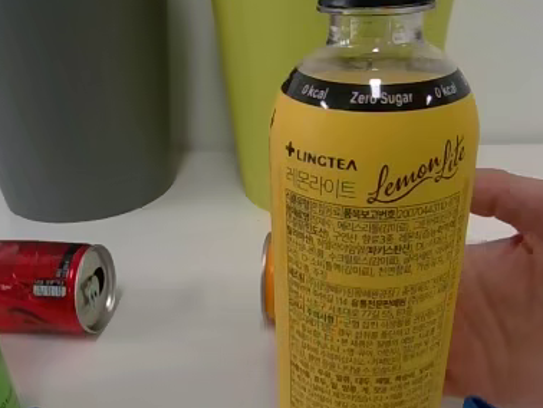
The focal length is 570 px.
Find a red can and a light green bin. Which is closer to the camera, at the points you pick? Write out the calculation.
Red can: pixel (38, 283), depth ~ 31.4 cm
Light green bin: pixel (293, 3), depth ~ 36.5 cm
Compare the depths: 31.4 < 36.5
Closer to the camera: red can
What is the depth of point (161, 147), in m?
0.498
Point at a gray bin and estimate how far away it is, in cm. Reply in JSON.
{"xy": [52, 55], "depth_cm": 39.9}
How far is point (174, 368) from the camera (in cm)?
31.3
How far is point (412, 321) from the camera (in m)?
0.166
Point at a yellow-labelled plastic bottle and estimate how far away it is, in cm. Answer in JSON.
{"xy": [371, 269], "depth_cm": 15.5}
